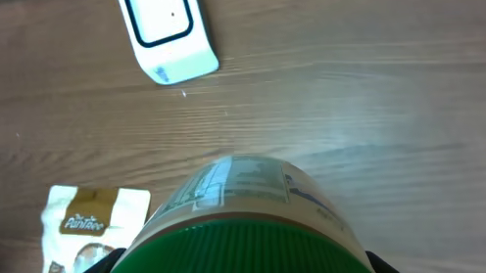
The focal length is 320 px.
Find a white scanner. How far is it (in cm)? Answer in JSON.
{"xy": [167, 24], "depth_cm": 36.3}
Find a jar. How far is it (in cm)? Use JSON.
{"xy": [241, 259], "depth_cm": 6.1}
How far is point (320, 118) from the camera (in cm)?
37.3
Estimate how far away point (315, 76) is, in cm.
38.1
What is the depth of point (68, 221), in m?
0.405
